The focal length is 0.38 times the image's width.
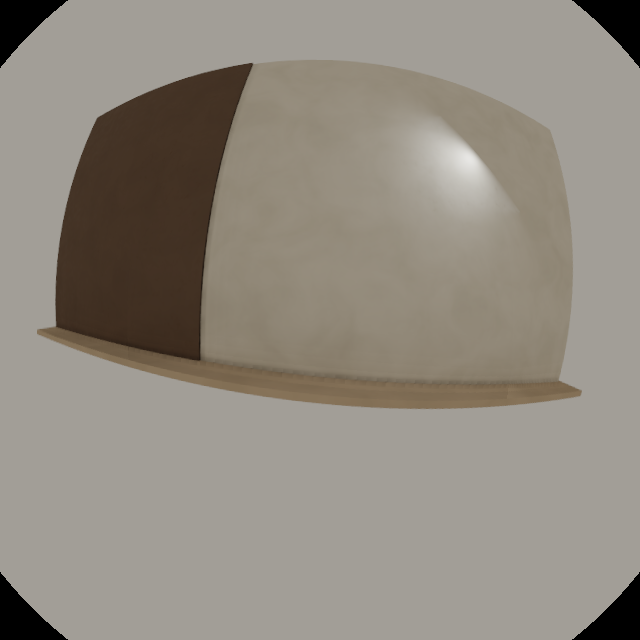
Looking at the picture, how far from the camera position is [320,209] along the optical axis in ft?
4.553

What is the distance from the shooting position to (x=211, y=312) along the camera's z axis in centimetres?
148.5

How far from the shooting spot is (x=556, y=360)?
140.0cm

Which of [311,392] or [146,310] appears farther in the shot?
[146,310]

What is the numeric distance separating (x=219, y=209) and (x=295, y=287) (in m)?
0.744

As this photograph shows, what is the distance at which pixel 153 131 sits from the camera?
1.333m

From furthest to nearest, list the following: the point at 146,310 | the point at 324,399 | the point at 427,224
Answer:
the point at 146,310
the point at 427,224
the point at 324,399

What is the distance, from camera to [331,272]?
4.676 feet

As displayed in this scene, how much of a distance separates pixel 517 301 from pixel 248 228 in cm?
193.3

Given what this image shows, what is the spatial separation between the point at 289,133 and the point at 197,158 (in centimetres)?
68.8

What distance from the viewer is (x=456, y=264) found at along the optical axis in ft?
4.529

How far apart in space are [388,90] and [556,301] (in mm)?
2156

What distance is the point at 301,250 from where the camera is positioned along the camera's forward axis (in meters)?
1.420

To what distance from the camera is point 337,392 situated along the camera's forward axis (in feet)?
4.154

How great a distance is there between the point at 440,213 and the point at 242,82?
1894 mm

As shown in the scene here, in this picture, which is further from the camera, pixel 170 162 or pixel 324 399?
pixel 170 162

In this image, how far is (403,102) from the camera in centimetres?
125.8

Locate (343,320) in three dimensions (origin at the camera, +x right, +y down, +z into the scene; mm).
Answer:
(139, 3, 1451)

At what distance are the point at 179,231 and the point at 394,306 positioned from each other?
1.506 meters

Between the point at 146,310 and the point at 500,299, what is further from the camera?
the point at 146,310

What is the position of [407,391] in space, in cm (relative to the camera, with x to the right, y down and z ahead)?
(51.0, 41.7, 132.9)

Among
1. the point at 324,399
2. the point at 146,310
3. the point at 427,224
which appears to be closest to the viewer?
the point at 324,399

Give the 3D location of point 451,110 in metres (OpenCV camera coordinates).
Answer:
(1.042, -1.659, 1.237)
